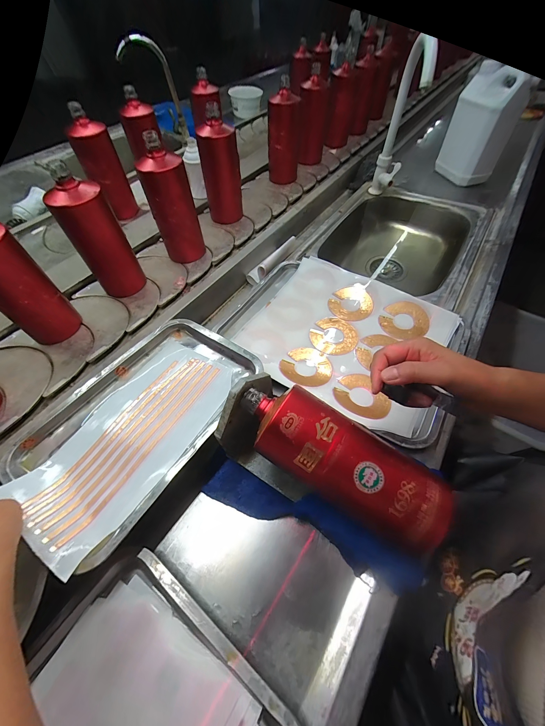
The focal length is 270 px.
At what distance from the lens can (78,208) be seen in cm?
40.9

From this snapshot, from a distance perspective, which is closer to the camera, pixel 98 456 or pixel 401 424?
pixel 98 456

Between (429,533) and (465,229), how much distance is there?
30.59 inches

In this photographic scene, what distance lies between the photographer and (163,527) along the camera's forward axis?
322 mm

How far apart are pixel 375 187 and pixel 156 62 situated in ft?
2.67

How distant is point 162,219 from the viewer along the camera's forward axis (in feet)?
1.69

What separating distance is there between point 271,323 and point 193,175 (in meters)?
0.45

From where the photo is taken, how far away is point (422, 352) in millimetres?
284

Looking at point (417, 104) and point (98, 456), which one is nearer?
point (98, 456)

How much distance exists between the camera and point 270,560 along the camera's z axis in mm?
307

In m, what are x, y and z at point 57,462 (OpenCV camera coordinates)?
(-0.259, 0.120, 0.326)

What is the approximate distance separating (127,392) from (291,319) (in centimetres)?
30.4

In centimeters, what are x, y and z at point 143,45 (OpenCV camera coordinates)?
(-39.9, -98.7, 83.9)

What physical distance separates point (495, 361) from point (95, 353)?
148.7cm

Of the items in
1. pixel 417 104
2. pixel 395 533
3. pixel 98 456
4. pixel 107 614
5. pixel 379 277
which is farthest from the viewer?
pixel 417 104

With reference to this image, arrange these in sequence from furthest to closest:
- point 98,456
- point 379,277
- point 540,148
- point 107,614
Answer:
point 540,148
point 379,277
point 98,456
point 107,614

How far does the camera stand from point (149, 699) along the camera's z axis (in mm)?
245

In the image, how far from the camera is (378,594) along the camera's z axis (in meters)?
0.28

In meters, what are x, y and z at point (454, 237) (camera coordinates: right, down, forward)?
(0.495, -0.341, 0.736)

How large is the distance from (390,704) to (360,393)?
1.173 feet

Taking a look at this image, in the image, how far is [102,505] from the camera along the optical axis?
29.5cm

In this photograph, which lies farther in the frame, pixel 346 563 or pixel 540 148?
pixel 540 148

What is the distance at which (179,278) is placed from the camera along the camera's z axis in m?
0.55
